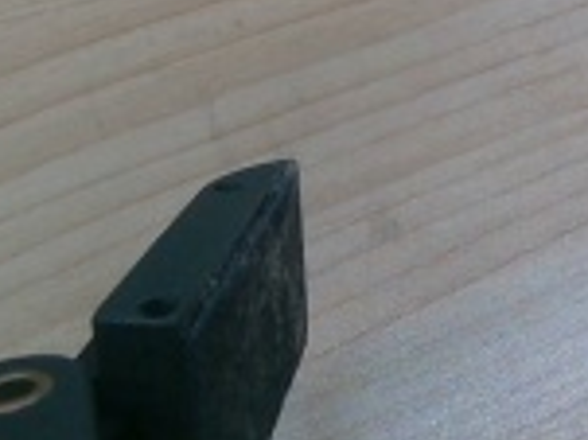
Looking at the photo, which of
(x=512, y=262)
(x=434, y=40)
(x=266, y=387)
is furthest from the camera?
(x=434, y=40)

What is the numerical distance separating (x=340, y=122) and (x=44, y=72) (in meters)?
0.057

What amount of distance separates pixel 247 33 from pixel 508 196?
61 mm

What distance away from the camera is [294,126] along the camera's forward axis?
157 mm

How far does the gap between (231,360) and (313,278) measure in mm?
63

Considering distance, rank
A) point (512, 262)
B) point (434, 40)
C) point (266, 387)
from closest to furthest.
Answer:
point (266, 387), point (512, 262), point (434, 40)

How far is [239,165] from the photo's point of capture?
154 millimetres

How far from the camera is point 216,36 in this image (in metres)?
0.169

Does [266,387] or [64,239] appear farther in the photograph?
[64,239]

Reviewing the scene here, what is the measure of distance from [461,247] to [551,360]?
0.024 m

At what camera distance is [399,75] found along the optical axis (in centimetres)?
16.0

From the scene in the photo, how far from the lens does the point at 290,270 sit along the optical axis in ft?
0.330

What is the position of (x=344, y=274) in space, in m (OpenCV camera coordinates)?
(0.009, 0.009, 0.142)

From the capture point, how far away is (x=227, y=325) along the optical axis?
80 mm

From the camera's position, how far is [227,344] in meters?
0.080

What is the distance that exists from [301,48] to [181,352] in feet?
0.342

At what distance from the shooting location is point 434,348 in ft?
0.439

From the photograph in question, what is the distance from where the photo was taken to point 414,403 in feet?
0.427

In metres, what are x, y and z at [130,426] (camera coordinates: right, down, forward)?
(-0.013, 0.017, 0.074)

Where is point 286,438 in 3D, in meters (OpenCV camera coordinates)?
(0.000, 0.032, 0.130)

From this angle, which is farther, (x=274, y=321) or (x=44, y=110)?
(x=44, y=110)

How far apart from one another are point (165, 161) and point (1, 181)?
2.8 centimetres
